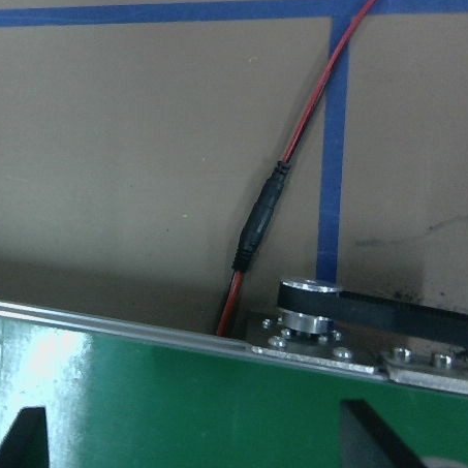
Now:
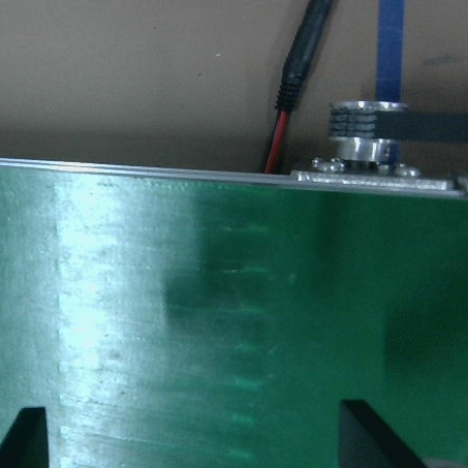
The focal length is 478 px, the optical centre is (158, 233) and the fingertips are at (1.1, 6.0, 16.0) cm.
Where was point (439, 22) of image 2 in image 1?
[368, 212]
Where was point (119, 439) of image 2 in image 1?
out of view
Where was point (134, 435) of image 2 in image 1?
out of view
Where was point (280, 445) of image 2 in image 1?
out of view
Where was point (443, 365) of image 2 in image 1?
out of view
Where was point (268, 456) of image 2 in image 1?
out of view
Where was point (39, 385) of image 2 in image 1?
out of view
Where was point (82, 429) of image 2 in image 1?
out of view
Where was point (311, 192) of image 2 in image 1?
[264, 366]
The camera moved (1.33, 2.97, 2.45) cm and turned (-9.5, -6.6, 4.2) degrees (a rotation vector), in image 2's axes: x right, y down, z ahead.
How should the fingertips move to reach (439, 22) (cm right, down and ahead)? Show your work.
Match in image 1: (368, 212)
Lens distortion: small
Corrected for the turn = (368, 212) rotated by (9.5, 6.6, -4.2) degrees = (439, 108)
Parallax in y = 108 - 22 = 86 px
Pixels from centre = 108 - 233 = -125 px
Depth = (focal length × move down - pixels from centre × move ahead) / parallax = (478 × 2.97 - (-125) × 2.45) / 86 = (1419.66 - (-306.25)) / 86 = 1725.91 / 86 = 20.1 cm
Right of the camera ≈ 11.9 cm
Down from the camera ≈ -9.0 cm
Offset = (right, down, depth) - fingertips = (11.9, -9.0, 20.1) - (1.1, 6.0, 16.0) = (10.8, -15.0, 4.1) cm
Between the fingers? no
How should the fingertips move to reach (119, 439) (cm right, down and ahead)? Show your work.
Match in image 1: out of view, so can't triangulate
Depth ≈ 19.9 cm
Right of the camera = (x - centre x) × depth / focal length = (119 - 158) × 19.9 / 478 = -1.6 cm
Down from the camera = (y - centre y) × depth / focal length = (439 - 233) × 19.9 / 478 = 8.6 cm
Offset = (right, down, depth) - fingertips = (-1.6, 8.6, 19.9) - (1.1, 6.0, 16.0) = (-2.7, 2.6, 3.9) cm
Between the fingers? no
